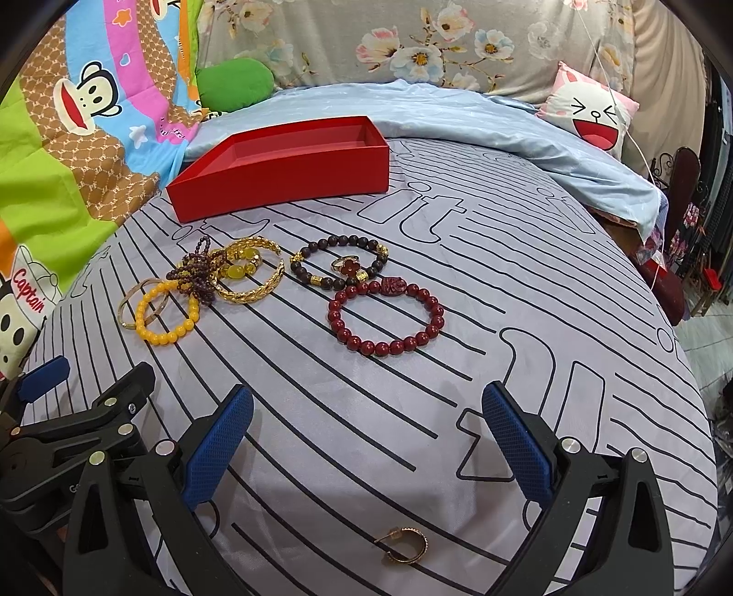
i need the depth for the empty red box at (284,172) 0.25 m
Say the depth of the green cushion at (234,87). 0.75 m
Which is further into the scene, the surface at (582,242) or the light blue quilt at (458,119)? the light blue quilt at (458,119)
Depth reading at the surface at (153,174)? 0.37 m
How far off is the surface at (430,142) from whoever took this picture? 0.43 m
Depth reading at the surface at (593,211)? 0.43 m
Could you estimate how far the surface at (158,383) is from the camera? 0.14 m
